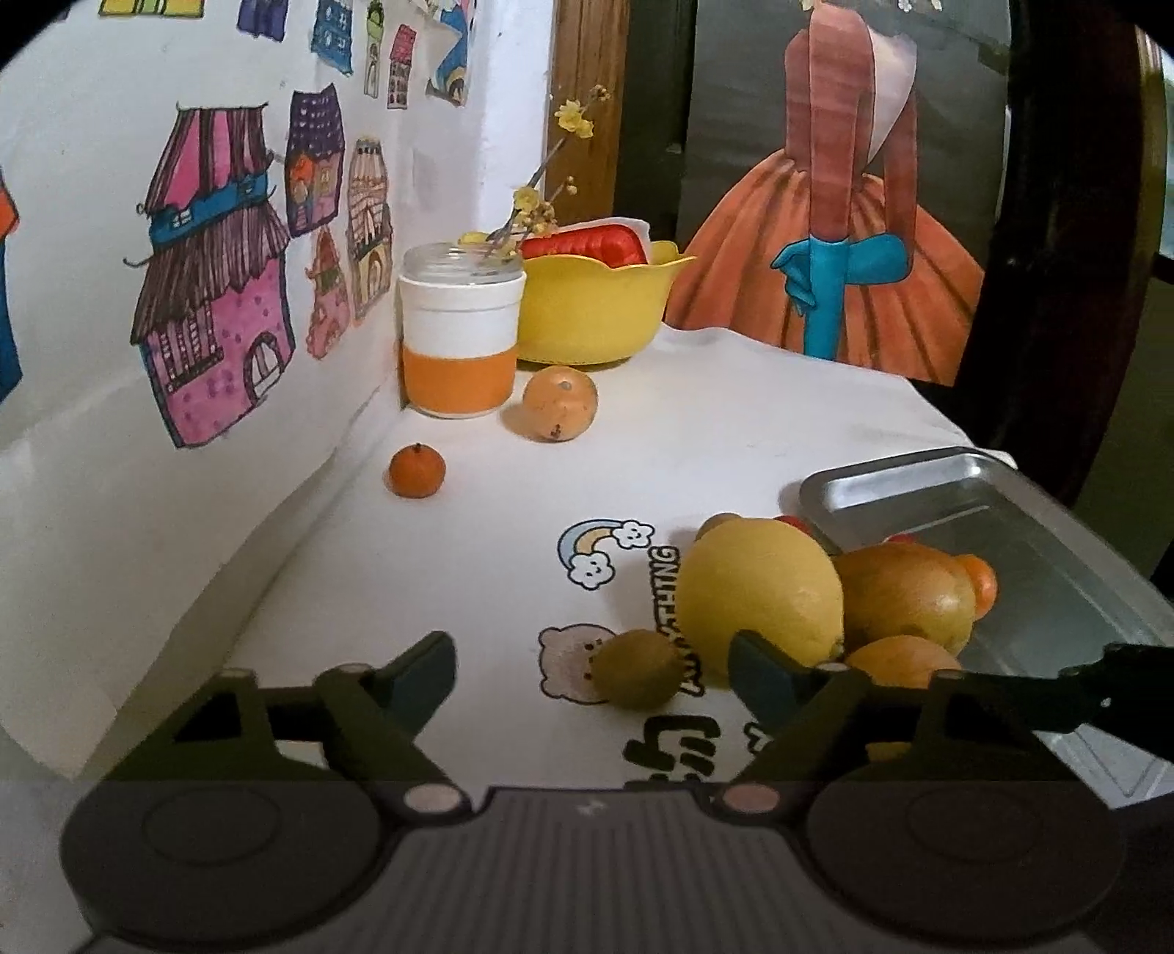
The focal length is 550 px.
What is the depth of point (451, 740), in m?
0.155
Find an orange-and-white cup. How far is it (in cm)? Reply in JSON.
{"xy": [458, 352], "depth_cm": 32.0}
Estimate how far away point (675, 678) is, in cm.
16.6
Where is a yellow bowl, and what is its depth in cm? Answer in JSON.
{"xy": [585, 312], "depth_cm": 38.4}
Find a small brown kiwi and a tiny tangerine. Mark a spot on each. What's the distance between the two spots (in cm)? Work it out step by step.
Small brown kiwi: at (637, 671), depth ≈ 16.4 cm
Tiny tangerine: at (417, 468), depth ≈ 25.8 cm
Gap across the image ≈ 12.2 cm
Depth gap = 25.8 - 16.4 = 9.4 cm
Distance = sqrt(gap across the image^2 + depth gap^2) = sqrt(12.2^2 + 9.4^2) = 15.4 cm
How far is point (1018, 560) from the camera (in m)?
0.249
